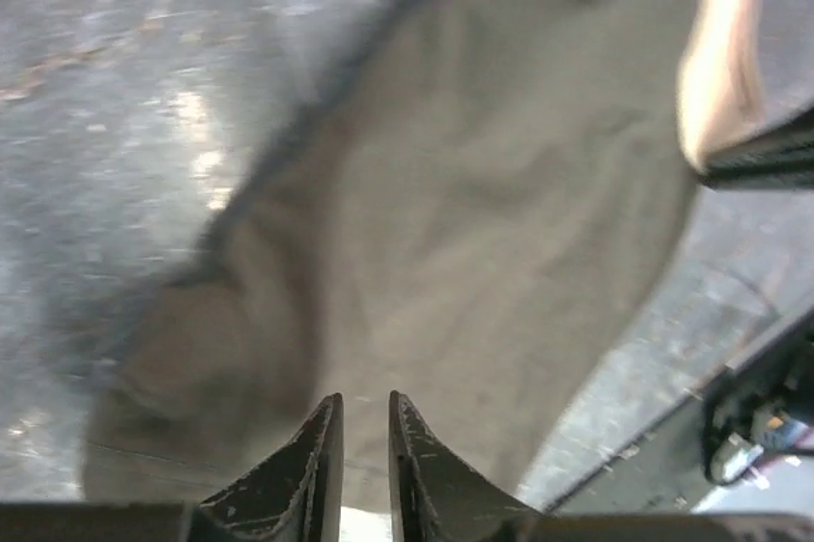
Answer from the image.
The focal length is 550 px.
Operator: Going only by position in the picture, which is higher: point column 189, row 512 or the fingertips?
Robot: In the picture, the fingertips appear higher than point column 189, row 512.
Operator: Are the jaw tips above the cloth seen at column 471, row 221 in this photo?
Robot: No.
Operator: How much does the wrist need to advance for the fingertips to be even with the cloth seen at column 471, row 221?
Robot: It's 7.1cm.
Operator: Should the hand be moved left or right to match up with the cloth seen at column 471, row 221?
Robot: That's right.
